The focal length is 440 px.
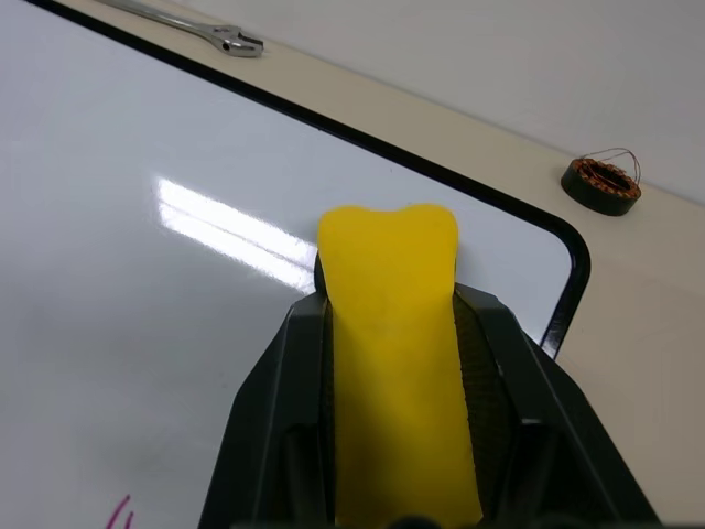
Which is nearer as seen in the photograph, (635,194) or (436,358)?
(436,358)

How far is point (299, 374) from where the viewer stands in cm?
6.9

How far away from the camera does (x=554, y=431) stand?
0.062 m

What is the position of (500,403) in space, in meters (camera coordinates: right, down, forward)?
(0.024, 0.022, 0.067)

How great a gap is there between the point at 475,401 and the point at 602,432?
0.022 meters

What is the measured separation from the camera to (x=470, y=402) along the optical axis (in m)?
0.084

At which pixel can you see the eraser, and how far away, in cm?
(394, 363), 9.1 cm

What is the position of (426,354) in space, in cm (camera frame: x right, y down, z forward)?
(1.7, 1.9, 9.2)

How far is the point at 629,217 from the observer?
275 millimetres

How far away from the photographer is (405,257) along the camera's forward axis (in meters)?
0.102

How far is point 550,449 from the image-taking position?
0.208 feet

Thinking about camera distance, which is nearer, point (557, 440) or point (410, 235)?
point (557, 440)

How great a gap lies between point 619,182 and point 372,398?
256mm

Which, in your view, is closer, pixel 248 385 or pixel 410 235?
pixel 248 385

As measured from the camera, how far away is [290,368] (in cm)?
7.0

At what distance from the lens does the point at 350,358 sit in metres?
0.091

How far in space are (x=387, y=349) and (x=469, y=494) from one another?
1.22 inches
